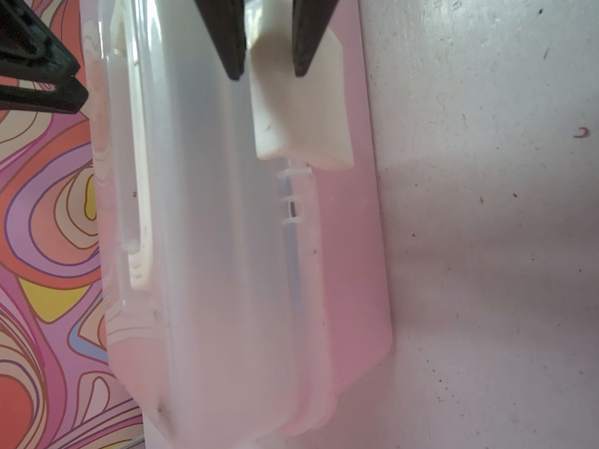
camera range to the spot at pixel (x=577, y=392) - 13.3 cm.
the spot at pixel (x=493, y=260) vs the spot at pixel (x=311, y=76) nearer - The spot at pixel (x=311, y=76).
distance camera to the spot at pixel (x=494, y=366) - 15.2 cm.
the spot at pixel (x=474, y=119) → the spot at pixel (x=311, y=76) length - 9.2 cm.
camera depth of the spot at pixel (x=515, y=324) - 14.6 cm.
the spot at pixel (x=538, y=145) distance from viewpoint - 13.9 cm.
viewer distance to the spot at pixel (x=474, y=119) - 15.5 cm.
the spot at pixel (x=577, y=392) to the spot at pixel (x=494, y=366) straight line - 2.8 cm.
